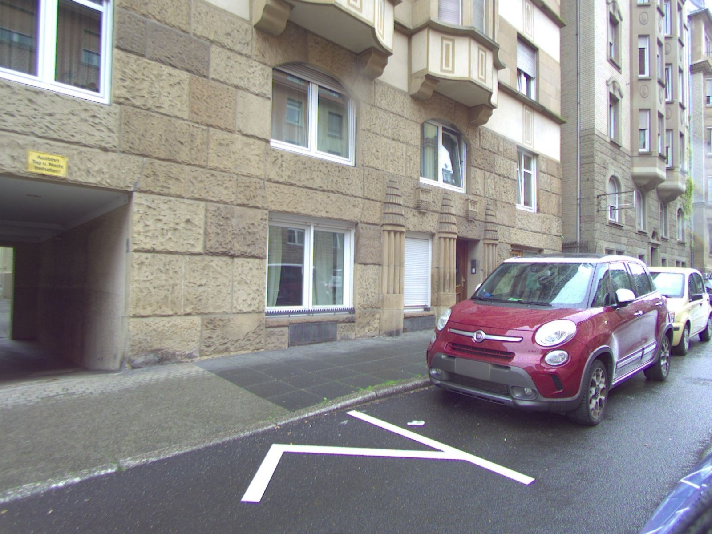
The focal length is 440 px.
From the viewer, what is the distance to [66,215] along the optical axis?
28.0 ft

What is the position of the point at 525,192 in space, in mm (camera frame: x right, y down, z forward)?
(5128, -2163, 13536)

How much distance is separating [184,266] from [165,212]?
780 millimetres

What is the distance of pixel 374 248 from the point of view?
874 centimetres

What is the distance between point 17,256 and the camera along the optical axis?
1220 centimetres

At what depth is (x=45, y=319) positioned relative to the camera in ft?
36.8

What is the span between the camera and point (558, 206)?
14515 millimetres

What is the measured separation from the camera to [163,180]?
5.98m

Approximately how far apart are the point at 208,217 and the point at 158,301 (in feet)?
4.46

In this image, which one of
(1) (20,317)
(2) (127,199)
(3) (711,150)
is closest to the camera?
(2) (127,199)

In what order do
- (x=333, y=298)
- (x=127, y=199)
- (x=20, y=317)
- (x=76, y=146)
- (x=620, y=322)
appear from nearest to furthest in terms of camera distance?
1. (x=620, y=322)
2. (x=76, y=146)
3. (x=127, y=199)
4. (x=333, y=298)
5. (x=20, y=317)

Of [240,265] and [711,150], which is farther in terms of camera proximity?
[711,150]

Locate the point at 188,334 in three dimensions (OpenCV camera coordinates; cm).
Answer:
(-239, 93, 623)

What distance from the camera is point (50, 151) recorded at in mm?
5079

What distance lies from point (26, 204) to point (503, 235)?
10786mm

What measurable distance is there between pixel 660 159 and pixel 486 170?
13.1m

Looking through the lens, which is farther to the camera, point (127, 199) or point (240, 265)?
point (240, 265)

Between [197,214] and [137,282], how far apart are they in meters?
1.24

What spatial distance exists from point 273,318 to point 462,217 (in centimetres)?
571

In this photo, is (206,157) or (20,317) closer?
(206,157)

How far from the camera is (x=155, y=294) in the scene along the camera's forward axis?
5.93 meters

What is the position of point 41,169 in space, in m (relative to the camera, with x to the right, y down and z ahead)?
(-3.68, -1.10, 5.03)

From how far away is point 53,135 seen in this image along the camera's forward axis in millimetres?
5124
